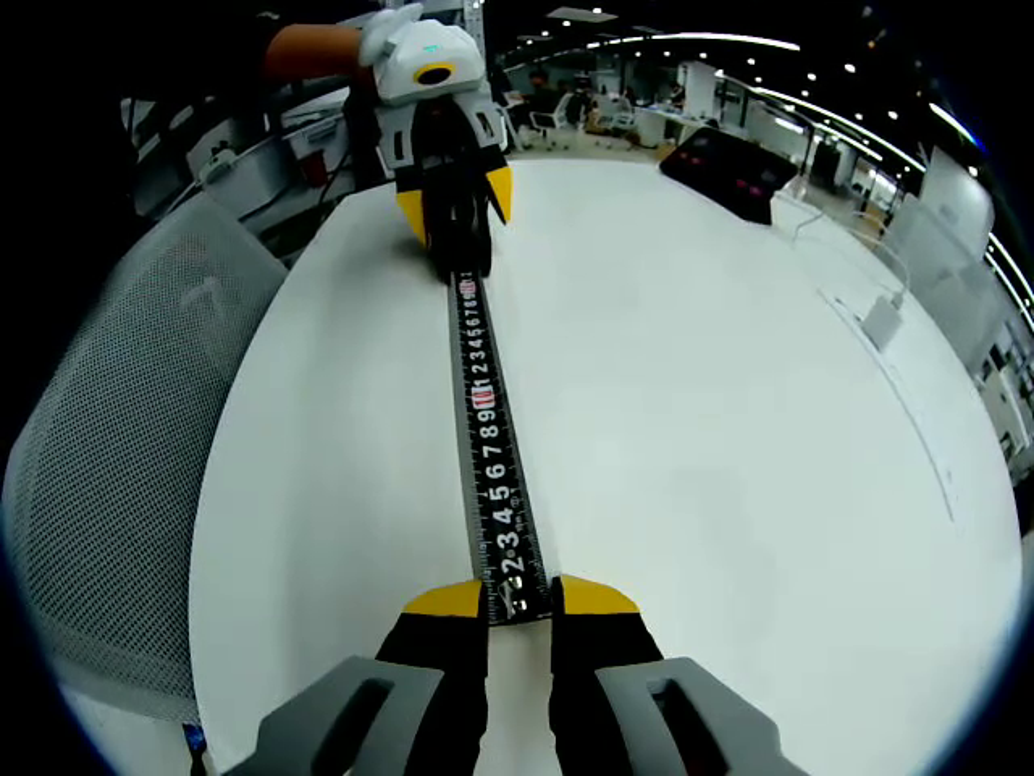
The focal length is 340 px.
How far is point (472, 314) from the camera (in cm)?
20.7
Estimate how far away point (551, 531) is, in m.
0.136
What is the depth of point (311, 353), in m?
0.213
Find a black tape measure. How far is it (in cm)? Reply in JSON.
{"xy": [504, 540], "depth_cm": 12.3}
